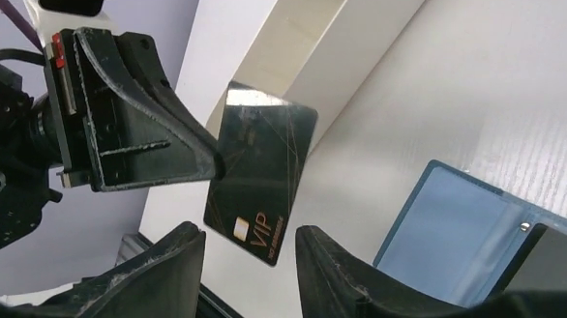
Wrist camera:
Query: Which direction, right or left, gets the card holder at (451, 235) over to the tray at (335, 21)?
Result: left
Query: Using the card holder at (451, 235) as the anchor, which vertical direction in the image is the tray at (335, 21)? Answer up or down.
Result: up
